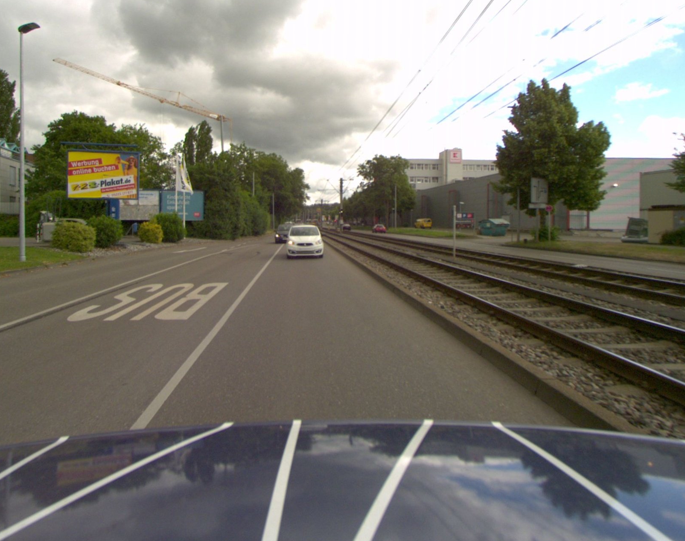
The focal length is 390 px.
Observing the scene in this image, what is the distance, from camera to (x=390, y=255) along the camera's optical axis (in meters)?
18.6

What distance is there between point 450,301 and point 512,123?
26963 millimetres

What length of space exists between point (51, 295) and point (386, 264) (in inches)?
387

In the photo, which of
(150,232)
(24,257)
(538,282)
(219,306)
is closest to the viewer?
(219,306)

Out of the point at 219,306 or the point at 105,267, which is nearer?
the point at 219,306

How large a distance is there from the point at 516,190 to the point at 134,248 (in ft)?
89.9

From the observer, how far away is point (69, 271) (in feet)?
40.3

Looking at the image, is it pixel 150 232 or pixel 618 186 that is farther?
pixel 618 186

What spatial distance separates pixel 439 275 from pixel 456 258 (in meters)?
5.17

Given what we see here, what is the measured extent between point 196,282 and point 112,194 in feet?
43.3

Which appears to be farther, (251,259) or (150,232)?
(150,232)

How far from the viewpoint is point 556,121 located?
26112mm

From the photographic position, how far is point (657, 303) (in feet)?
26.2

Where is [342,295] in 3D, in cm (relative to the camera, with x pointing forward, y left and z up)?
(890, 6, -53)

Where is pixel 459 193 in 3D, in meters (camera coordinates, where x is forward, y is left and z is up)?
(77.98, -22.24, 15.45)

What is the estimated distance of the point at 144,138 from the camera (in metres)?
52.0

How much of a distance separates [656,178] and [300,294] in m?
33.0

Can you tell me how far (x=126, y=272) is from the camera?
1294 cm

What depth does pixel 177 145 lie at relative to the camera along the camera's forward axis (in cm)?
3372

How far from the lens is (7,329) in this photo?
19.8 feet

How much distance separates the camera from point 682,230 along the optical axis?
25.2 metres

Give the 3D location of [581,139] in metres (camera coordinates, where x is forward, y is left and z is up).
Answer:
(26.93, -15.51, 8.79)

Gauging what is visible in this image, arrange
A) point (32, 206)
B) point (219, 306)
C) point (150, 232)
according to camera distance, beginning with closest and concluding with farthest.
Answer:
point (219, 306)
point (150, 232)
point (32, 206)
